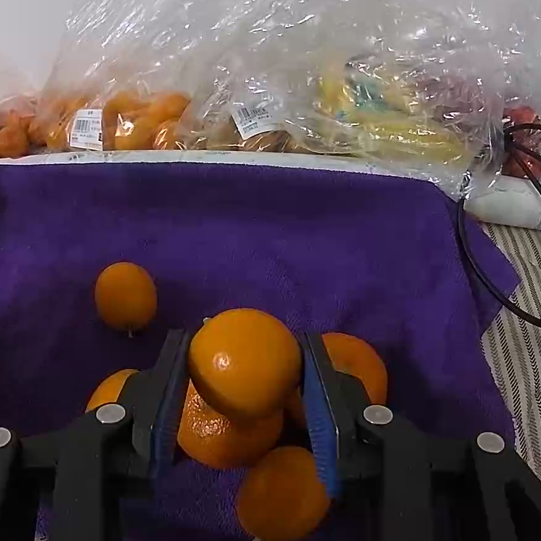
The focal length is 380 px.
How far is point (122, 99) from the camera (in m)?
0.32
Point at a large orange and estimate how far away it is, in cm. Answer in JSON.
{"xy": [245, 361], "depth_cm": 10.1}
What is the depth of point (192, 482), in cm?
13.0
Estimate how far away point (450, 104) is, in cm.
20.0
